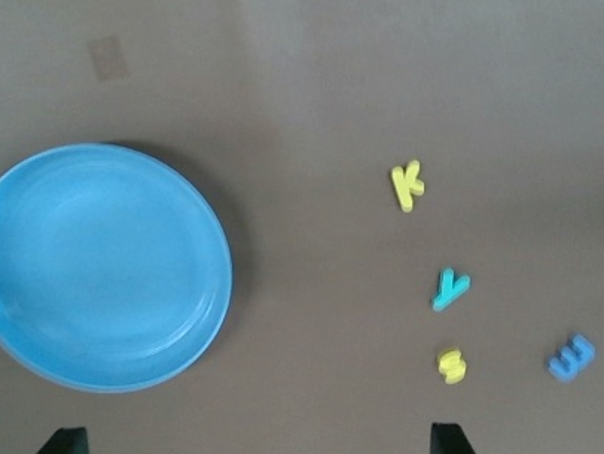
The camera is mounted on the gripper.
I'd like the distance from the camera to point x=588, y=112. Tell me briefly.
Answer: About 0.434 meters.
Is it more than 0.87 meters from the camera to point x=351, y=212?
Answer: No
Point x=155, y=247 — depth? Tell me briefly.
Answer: Looks like 0.447 meters.
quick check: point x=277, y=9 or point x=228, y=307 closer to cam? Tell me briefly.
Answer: Point x=277, y=9, by the look of it.
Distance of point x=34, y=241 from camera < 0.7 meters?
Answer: Yes
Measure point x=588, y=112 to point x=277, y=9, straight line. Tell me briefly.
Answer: Best guess: 0.246 meters.
